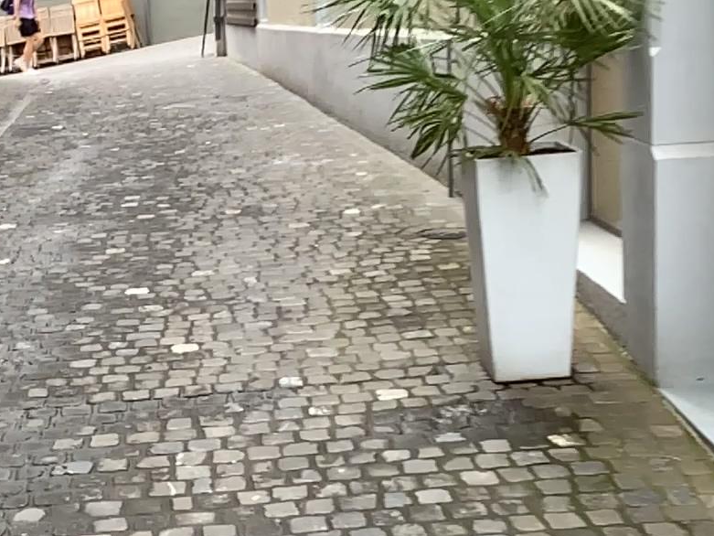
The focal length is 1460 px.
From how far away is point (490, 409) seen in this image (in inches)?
171

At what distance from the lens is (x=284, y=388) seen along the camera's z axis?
4.60 m

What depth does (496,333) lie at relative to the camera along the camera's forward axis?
452 cm

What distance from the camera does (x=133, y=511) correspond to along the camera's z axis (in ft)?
12.0

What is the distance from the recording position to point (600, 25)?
4256 mm

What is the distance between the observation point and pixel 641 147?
445 centimetres

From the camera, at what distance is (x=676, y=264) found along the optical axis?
14.3ft
